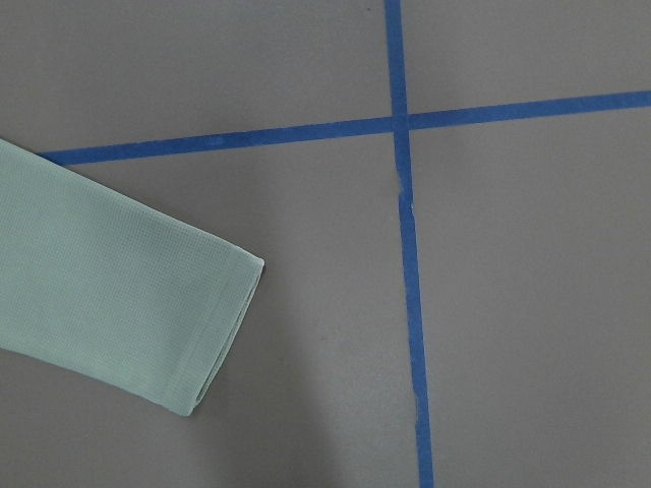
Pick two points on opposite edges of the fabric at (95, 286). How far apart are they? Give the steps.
Real size: about 12.8 cm
Edges: (60, 365), (134, 201)
Apparent size = sqrt((134 - 60)^2 + (365 - 201)^2) = 180 px
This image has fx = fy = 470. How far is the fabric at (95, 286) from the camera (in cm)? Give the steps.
Distance = focal length * real size / apparent size = 470 * 12.8 / 180 = 33.4 cm
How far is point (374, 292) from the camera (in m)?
0.32
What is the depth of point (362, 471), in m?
0.33
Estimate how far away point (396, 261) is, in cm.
31.5
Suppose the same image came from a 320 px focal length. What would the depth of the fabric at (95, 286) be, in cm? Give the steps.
Distance = focal length * real size / apparent size = 320 * 12.8 / 180 = 22.8 cm
